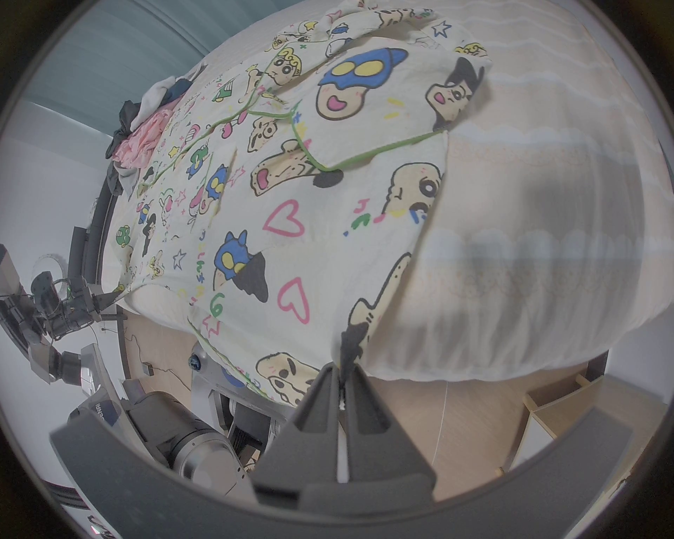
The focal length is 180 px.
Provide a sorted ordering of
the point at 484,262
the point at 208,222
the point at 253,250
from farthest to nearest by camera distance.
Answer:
1. the point at 208,222
2. the point at 253,250
3. the point at 484,262

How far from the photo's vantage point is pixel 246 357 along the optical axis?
0.11 m

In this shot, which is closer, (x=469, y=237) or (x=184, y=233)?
(x=469, y=237)

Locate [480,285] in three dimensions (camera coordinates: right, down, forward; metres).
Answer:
(0.070, 0.008, 0.075)

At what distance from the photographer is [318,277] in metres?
0.09

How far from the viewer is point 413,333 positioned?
0.09m

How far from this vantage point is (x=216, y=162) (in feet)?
0.49

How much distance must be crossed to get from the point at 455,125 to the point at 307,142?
0.10 meters

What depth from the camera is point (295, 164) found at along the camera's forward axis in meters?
0.11

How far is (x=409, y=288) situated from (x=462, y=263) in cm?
3.0

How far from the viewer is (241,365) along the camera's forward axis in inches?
4.48

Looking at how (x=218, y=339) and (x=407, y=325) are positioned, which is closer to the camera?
(x=407, y=325)

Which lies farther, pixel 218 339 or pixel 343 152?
pixel 218 339

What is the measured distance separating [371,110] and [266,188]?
0.08m

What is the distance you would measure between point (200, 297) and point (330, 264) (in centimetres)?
11.0

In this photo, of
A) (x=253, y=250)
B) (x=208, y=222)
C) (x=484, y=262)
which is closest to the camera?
(x=484, y=262)

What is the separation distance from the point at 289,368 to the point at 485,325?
113mm

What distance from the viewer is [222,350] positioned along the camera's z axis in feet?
0.39

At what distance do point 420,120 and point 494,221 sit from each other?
7.2 centimetres

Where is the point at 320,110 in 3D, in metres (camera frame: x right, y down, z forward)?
(-0.010, -0.098, 0.090)

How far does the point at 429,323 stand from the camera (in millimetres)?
82

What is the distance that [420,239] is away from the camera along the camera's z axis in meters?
0.09

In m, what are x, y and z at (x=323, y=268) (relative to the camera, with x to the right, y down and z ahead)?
(-0.007, 0.000, 0.091)
